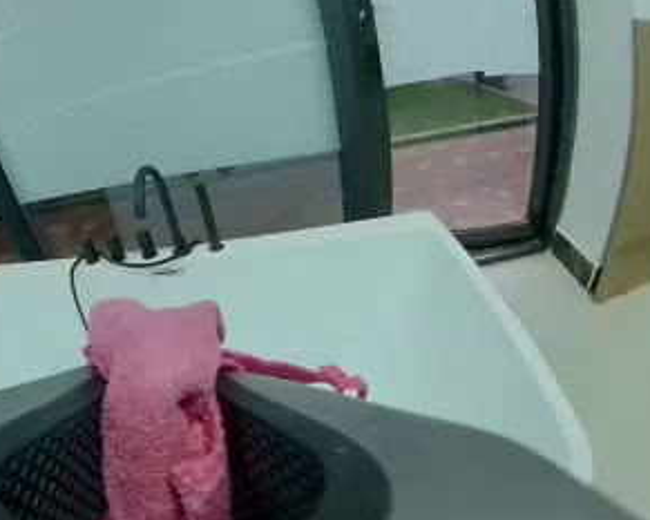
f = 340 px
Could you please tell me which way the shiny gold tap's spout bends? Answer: The tap is actually black rather than gold, and its spout curves over in an arch.
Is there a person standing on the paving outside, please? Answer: No, there is nobody to be seen on the paving outside.
please estimate depth for the white freestanding bathtub at (450, 304) Answer: Roughly 79.7 cm.
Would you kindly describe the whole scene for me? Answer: A white bathtub with dark fittings stands beside large dark-framed glass panels, with paving and a patch of grass visible outside. In the foreground, a pink cloth is draped over a grey object with a dark mesh-like section. A pale floor and part of a light wall can be seen on the right.
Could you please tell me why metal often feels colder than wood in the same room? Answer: Metal conducts heat away from your skin faster than wood does, so it feels colder even at the same temperature.
distance camera pixel (137, 295) Answer: Roughly 87.8 cm.
Could you estimate how far the pink cloth at (155, 472) is from the camera? Answer: Roughly 7.9 cm.
